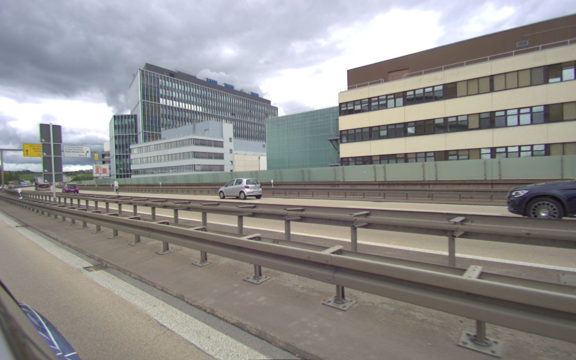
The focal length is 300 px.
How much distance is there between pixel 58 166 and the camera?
13.9 m

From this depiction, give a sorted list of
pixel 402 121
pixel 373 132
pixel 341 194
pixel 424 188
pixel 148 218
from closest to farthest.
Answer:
pixel 148 218, pixel 424 188, pixel 341 194, pixel 402 121, pixel 373 132

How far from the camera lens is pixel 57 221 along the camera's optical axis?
1103cm

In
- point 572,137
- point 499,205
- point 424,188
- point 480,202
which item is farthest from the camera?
point 572,137

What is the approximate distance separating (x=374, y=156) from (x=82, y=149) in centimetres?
5737

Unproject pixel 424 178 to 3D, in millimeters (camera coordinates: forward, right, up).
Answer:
(17367, 8198, 5)

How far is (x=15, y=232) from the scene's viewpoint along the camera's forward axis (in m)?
9.39

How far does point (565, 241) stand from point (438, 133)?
132 feet

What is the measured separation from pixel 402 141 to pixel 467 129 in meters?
10.4

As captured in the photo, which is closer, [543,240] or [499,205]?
[543,240]

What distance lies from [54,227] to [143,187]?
36.5 metres

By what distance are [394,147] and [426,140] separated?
421 cm

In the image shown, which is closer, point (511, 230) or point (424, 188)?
point (511, 230)

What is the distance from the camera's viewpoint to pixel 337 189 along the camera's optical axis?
19.7 metres

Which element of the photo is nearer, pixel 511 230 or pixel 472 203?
pixel 511 230

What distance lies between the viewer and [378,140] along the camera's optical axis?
4379 centimetres

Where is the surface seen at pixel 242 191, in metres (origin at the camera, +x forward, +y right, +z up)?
(20.29, -2.80, -0.84)

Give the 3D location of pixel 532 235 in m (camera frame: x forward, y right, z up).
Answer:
(3.42, 2.84, -0.63)

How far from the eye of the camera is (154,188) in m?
38.3

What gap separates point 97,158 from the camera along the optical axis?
6325cm

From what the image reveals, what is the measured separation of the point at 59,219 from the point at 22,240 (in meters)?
3.88

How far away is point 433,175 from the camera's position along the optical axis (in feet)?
55.7

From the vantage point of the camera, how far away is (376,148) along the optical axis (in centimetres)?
4401
